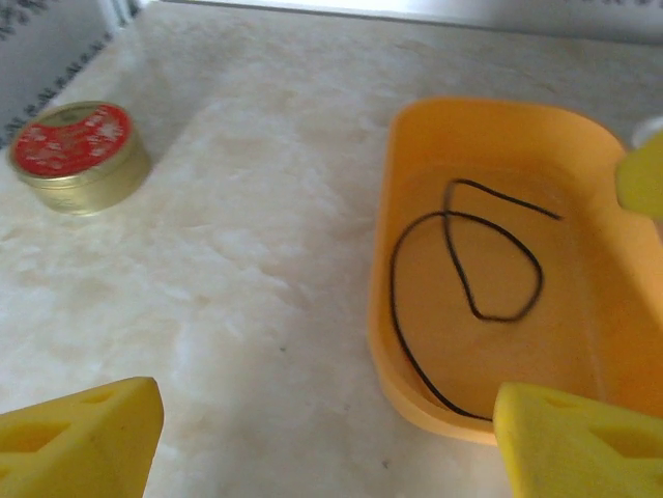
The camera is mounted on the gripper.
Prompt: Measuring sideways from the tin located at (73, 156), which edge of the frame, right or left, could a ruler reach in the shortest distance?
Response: left

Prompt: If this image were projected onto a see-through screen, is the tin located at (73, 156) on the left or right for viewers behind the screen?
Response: right

